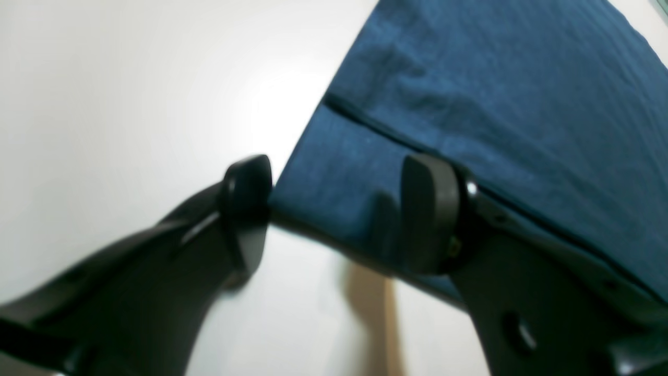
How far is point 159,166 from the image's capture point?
0.374 feet

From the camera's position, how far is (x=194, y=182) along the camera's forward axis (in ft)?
0.381

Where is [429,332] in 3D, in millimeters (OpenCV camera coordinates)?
(41, 64, 128)

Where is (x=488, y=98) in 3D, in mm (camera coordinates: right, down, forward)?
(96, -59, 182)

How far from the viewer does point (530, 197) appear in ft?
0.551

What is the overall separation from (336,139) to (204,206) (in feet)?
0.254

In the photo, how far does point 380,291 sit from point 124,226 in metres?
0.106

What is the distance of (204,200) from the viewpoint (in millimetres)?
83

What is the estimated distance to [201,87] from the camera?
13.0 cm

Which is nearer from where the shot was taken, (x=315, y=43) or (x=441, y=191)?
(x=441, y=191)

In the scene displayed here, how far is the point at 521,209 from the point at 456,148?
0.171ft

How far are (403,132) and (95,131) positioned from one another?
0.452 ft

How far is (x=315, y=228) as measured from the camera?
127 mm

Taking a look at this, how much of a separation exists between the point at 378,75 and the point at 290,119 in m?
0.057

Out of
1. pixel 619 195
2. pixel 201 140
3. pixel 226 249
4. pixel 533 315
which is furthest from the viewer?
pixel 619 195

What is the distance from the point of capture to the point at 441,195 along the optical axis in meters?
0.081

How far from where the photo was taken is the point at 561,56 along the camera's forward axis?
0.722 ft

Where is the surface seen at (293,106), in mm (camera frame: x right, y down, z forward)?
(-23, -42, 141)

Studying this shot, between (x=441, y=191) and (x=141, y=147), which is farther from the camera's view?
(x=141, y=147)

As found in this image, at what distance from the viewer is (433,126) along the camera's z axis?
6.35 inches

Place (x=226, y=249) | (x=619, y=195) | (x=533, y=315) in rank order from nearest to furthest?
(x=533, y=315)
(x=226, y=249)
(x=619, y=195)

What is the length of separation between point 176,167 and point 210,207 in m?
0.049

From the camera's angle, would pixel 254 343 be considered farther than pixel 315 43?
No
